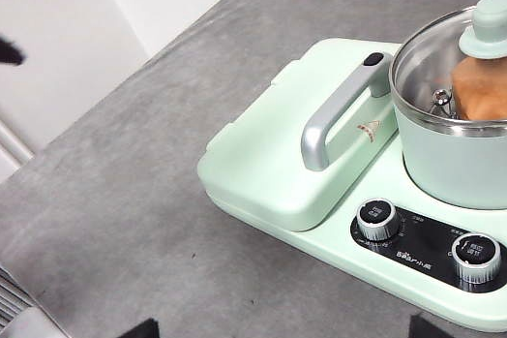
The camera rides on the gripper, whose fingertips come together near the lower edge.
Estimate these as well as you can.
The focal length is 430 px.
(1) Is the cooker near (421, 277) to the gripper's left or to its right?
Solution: Right
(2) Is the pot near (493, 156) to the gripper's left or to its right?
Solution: Right
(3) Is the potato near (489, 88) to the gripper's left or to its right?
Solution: Right
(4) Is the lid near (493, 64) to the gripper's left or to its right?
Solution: Right
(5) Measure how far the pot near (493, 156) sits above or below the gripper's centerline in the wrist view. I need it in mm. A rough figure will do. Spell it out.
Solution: Up six millimetres
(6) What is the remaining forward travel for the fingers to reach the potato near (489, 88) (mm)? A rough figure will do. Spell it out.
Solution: Two hundred thirty-six millimetres
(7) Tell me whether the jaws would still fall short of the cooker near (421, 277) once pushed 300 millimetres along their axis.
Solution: No
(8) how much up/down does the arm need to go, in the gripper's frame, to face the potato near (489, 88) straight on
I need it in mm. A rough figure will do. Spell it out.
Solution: Up fifty millimetres
